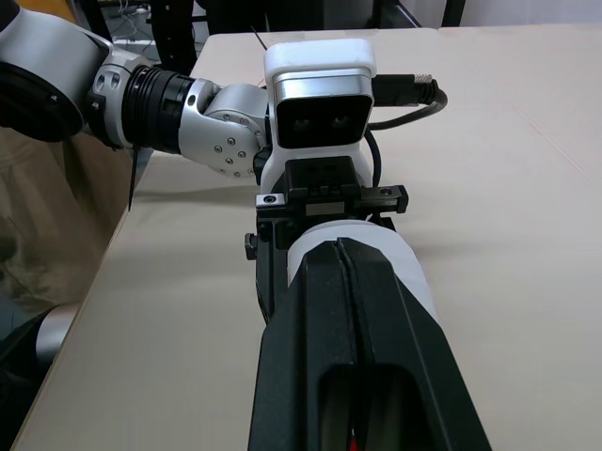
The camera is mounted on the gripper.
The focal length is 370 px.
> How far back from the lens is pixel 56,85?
238 mm
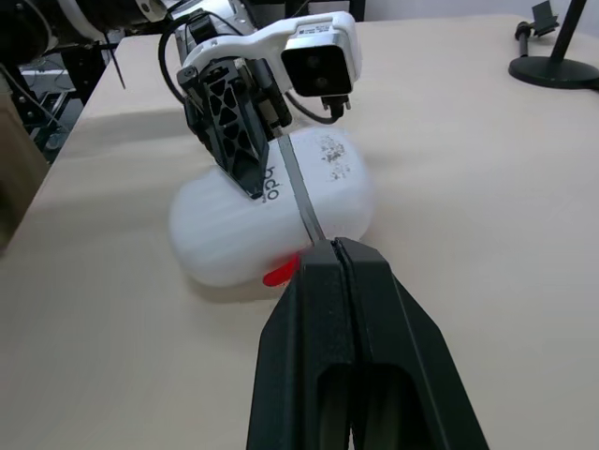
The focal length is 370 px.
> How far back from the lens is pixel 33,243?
231 mm
